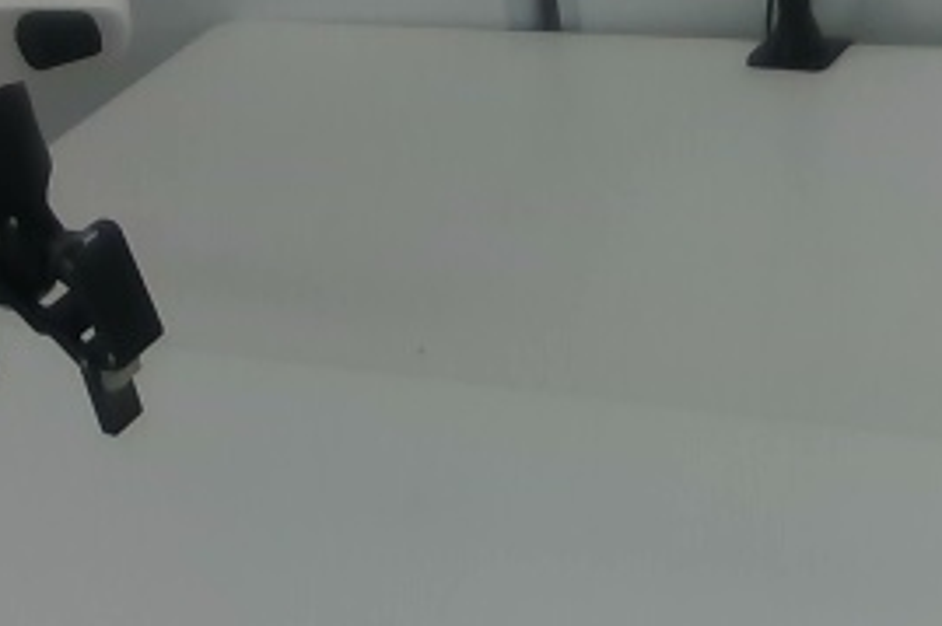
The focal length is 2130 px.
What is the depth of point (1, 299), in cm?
92.5
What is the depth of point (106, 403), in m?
0.94
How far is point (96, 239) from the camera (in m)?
0.88
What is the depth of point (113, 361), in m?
0.91
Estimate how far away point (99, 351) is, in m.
0.92
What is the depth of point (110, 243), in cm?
88.9
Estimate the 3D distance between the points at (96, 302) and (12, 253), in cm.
4.5
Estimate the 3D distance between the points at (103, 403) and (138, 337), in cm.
4.3
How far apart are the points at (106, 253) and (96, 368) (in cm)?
5.6
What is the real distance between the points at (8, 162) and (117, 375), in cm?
10.7
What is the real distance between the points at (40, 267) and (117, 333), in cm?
4.3
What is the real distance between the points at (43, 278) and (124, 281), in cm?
3.7
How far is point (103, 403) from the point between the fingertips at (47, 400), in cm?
5.4
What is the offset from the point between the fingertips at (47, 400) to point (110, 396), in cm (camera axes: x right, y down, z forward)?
3.7, 0.0, -4.2
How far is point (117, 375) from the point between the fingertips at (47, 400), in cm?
6.4
